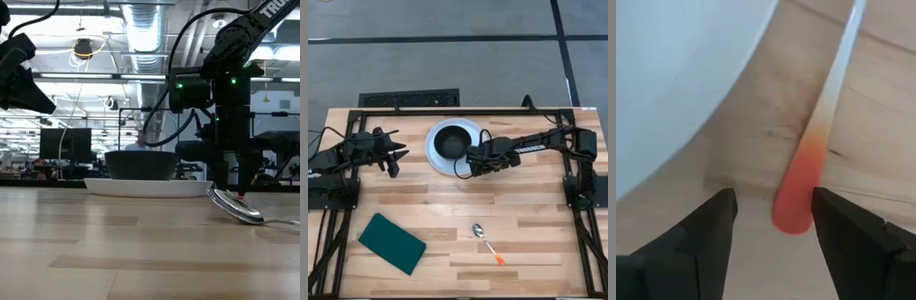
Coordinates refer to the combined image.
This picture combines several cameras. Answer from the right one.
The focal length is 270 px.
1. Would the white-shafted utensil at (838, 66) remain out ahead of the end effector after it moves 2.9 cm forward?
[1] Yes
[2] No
[2]
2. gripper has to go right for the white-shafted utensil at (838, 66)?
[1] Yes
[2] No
[1]
